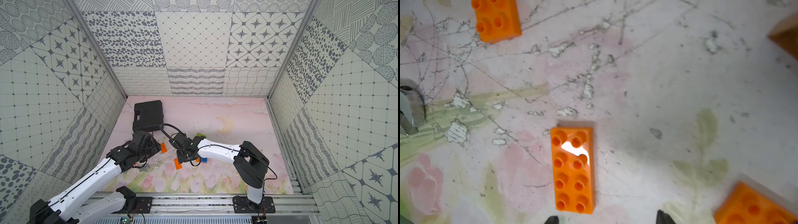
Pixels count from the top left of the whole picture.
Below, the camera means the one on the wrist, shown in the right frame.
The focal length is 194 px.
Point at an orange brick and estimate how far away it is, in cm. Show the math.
Location: (571, 169)
Edges: (571, 126), (574, 212)
Size in pixels = √((574 − 571)² + (212 − 126)²) = 86 px
Actual size ≈ 6.5 cm
Distance = focal length × actual size / size in pixels = 194 × 6.5 / 86 = 14.7 cm
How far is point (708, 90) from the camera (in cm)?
12.7
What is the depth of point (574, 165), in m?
0.145
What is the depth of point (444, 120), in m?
0.187
